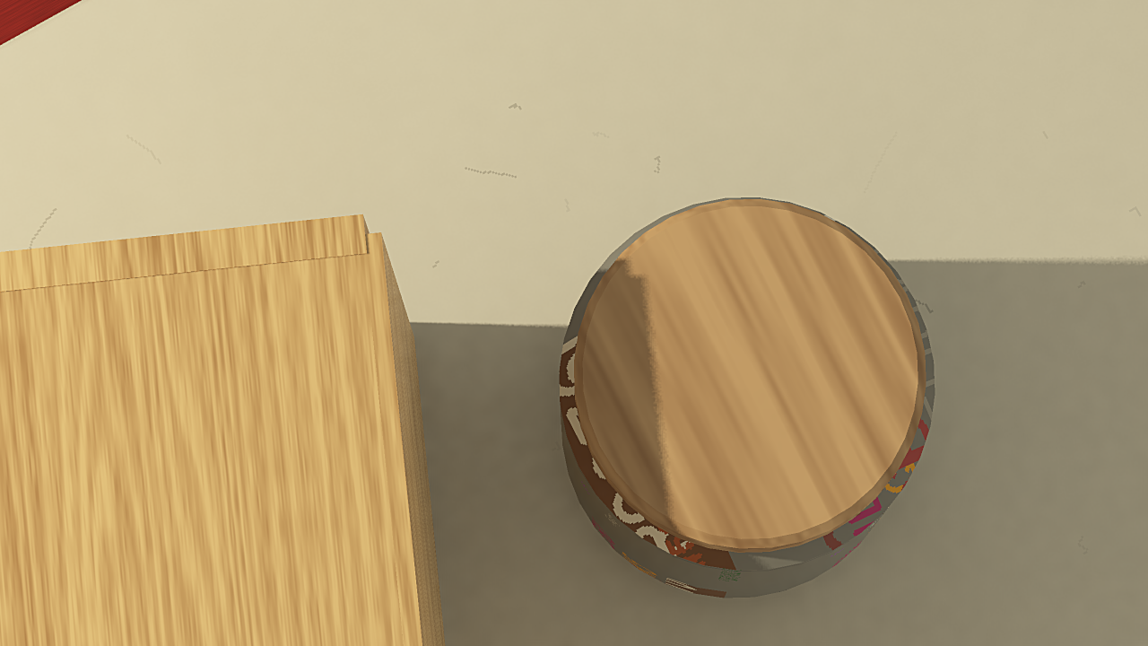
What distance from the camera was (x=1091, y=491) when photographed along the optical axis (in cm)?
104.5

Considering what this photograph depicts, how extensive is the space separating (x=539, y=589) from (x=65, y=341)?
0.199 m

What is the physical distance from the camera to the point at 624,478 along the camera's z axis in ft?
3.053

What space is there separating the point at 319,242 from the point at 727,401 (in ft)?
0.352

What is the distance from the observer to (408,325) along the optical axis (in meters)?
1.013

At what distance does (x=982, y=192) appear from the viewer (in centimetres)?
105.6

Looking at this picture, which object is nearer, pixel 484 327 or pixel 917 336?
pixel 917 336

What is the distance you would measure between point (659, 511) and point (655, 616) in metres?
0.117

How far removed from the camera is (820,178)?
1.057 m

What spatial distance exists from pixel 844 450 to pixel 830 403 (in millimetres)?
11

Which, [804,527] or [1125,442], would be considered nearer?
[804,527]

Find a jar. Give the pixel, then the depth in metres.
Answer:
[743,396], 0.933 metres

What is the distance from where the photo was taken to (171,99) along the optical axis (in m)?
1.060

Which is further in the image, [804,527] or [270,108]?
[270,108]

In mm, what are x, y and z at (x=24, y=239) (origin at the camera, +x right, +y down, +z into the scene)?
(-141, -22, 1056)

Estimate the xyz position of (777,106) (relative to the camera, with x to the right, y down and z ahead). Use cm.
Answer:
(5.2, -5.6, 105.9)

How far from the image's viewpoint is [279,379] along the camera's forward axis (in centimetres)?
88.1

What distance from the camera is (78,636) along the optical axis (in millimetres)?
874
